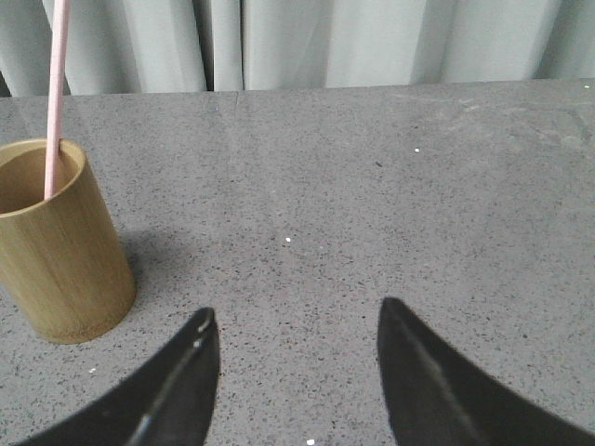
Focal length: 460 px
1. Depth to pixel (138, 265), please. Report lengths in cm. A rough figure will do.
About 40 cm.
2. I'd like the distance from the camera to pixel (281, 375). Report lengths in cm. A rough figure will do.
About 32 cm.
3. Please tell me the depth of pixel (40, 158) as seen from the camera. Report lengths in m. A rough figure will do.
About 0.32 m.
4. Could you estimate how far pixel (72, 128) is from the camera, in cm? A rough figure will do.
About 57 cm.
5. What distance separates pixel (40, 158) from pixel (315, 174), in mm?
About 265 mm.
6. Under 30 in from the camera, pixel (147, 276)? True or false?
True.
